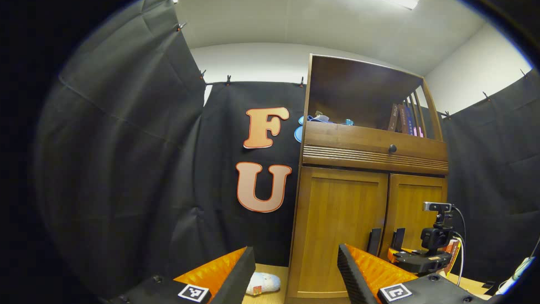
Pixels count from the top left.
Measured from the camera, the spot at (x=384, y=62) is 196 cm away.
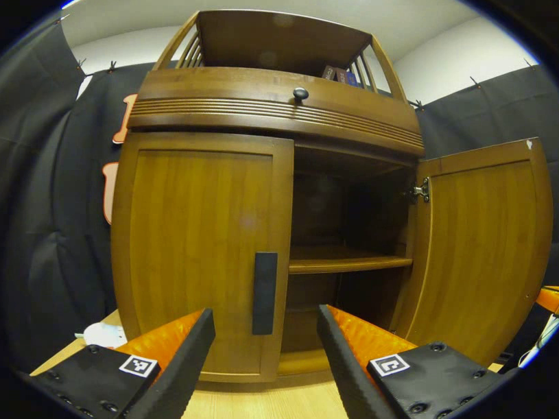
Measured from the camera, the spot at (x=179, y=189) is 28 cm away.
